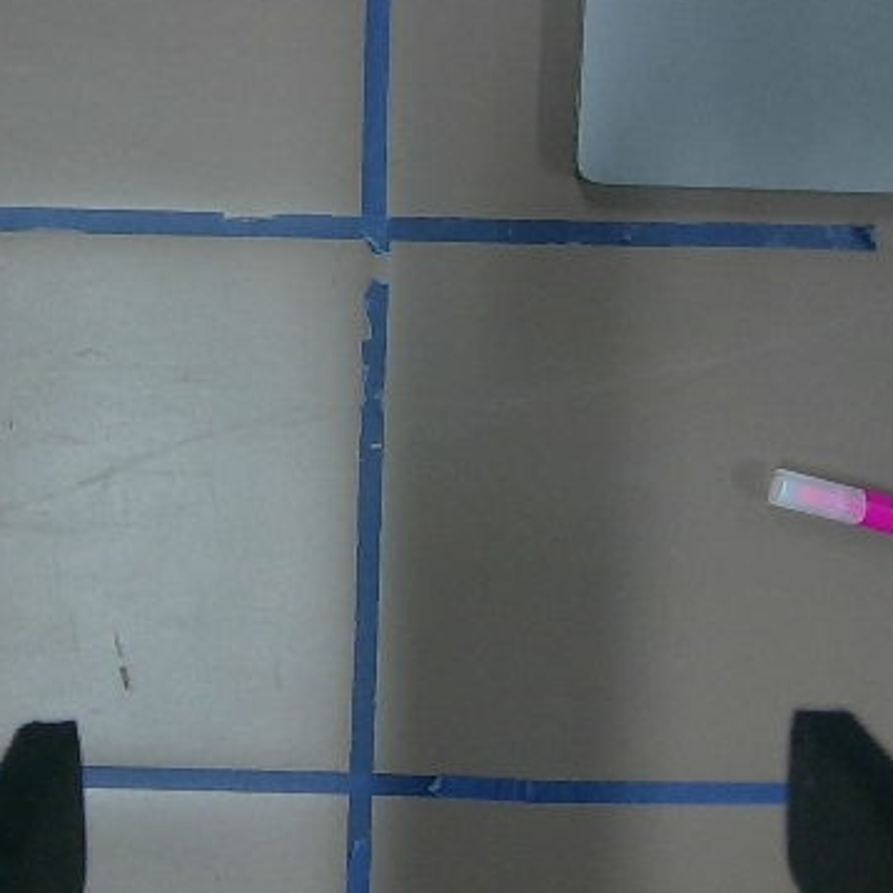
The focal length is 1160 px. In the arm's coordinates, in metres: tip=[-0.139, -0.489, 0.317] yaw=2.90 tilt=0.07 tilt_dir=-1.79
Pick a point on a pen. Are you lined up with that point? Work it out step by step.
Pen: pixel (821, 497)
Where the gripper would land: (376, 426)
Gap right in the image ≈ 0.183 m
Gap up in the image ≈ -0.031 m
Image right, in the arm's axes = (cos(yaw), sin(yaw)) = (cos(2.90), sin(2.90)) = (-0.971, 0.239)
Image up, in the arm's axes = (-sin(yaw), cos(yaw)) = (-0.239, -0.971)
Move = gap right · image right + gap up · image up = 0.183 · (-0.971, 0.239) + (-0.031) · (-0.239, -0.971) = (-0.170, 0.074) m
Goal = tip + move = (-0.139, -0.489) + (-0.170, 0.074) = (-0.309, -0.415) m
Length of the move = √((-0.170)² + 0.074²) = 0.185 m
Lined up (within 0.02 m)? 0.185 ≥ 0.02, so no
